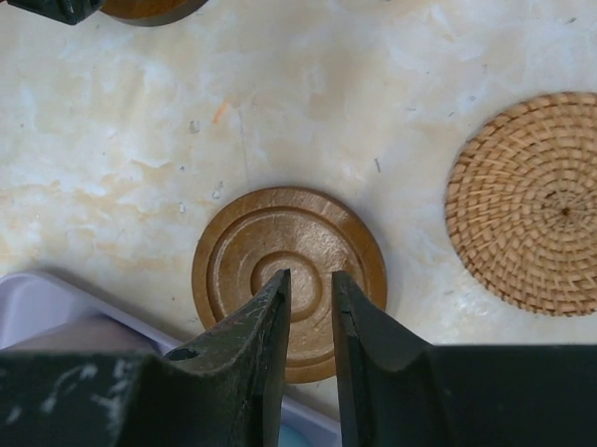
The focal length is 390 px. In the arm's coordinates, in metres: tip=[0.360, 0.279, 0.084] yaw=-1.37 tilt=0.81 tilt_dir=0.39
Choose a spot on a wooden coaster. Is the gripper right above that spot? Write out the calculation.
Wooden coaster: at (299, 231)
Spot straight below the gripper: (334, 248)
Gap right in the picture: about -0.019 m
Gap up in the picture: about 0.009 m
Picture right, in the arm's axes = (cos(yaw), sin(yaw)) = (cos(-1.37), sin(-1.37)) = (0.199, -0.980)
Picture up, in the arm's axes = (-sin(yaw), cos(yaw)) = (0.980, 0.199)
Move = gap right * picture right + gap up * picture up = -0.019 * (0.199, -0.980) + 0.009 * (0.980, 0.199) = (0.005, 0.020) m
Target = tip + move = (0.360, 0.279) + (0.005, 0.020) = (0.365, 0.299) m
Distance to move = sqrt(0.005^2 + 0.020^2) = 0.021 m
Lined up (within 0.02 m)? 0.021 >= 0.02, so no
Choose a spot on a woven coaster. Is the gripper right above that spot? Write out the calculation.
Woven coaster: at (545, 193)
Spot straight below the gripper: (334, 248)
Gap right in the picture: about 0.102 m
Gap up in the picture: about 0.030 m
Picture right, in the arm's axes = (cos(yaw), sin(yaw)) = (cos(-1.37), sin(-1.37)) = (0.199, -0.980)
Picture up, in the arm's axes = (-sin(yaw), cos(yaw)) = (0.980, 0.199)
Move = gap right * picture right + gap up * picture up = 0.102 * (0.199, -0.980) + 0.030 * (0.980, 0.199) = (0.050, -0.094) m
Target = tip + move = (0.360, 0.279) + (0.050, -0.094) = (0.410, 0.185) m
Distance to move = sqrt(0.050^2 + (-0.094)^2) = 0.106 m
Lined up (within 0.02 m)? 0.106 >= 0.02, so no
